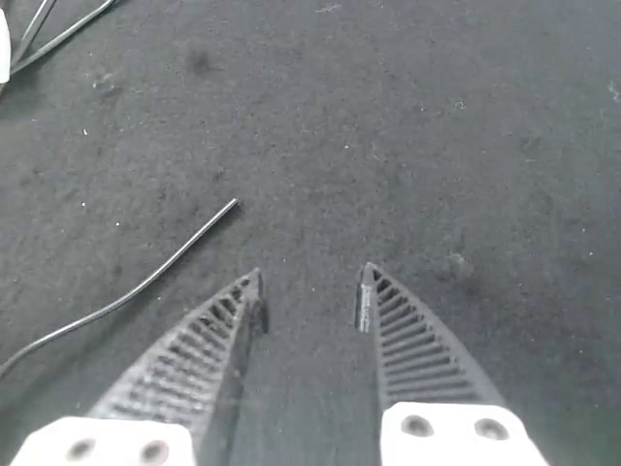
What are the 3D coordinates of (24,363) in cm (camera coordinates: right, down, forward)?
(-12.2, 6.0, 19.2)

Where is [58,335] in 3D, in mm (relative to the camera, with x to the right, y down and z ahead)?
(-109, 48, 196)

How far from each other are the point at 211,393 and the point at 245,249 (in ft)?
0.395

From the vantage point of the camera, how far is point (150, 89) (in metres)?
0.249

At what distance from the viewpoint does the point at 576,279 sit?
0.189 m

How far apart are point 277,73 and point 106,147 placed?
0.330ft

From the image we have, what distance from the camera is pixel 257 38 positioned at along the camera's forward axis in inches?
10.19

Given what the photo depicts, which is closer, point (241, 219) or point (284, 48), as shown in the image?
point (241, 219)

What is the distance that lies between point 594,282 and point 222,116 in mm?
194

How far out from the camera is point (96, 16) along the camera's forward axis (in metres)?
0.277

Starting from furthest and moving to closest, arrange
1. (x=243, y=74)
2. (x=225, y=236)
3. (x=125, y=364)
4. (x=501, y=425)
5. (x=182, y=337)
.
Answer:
(x=243, y=74)
(x=225, y=236)
(x=125, y=364)
(x=182, y=337)
(x=501, y=425)

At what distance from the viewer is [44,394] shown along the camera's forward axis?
0.186 metres

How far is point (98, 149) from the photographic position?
235 mm

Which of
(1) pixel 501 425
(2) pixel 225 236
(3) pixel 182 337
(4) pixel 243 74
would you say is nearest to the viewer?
(1) pixel 501 425

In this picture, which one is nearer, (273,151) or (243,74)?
(273,151)

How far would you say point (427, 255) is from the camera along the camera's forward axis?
19.8 cm

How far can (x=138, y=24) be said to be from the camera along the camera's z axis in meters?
0.271

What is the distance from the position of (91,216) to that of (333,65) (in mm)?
151

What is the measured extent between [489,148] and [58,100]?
23.5cm

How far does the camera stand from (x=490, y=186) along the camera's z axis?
210mm

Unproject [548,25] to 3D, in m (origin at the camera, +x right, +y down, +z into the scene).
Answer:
(0.136, -0.112, 0.246)

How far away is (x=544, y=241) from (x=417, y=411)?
14.8cm
